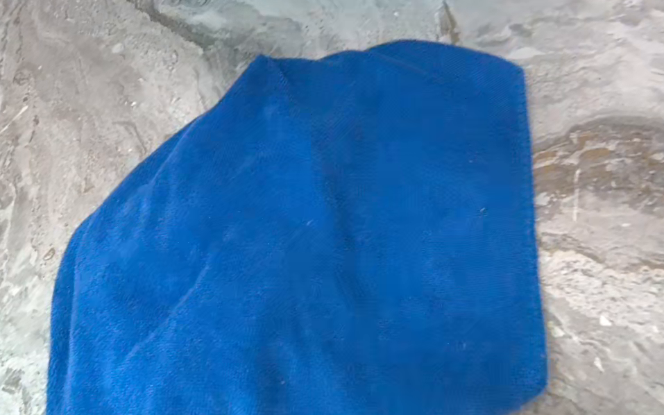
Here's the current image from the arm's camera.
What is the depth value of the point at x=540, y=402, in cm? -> Its depth is about 17.7 centimetres.
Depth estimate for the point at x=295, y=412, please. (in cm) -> Looks like 18.6 centimetres.
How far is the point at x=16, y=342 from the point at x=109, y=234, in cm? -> Estimated: 10.1 centimetres.
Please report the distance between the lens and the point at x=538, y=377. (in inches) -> That's 6.8 inches.
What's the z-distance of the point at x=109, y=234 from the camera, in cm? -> The point at x=109, y=234 sits about 22.8 centimetres away.
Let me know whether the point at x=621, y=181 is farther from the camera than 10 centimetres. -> yes
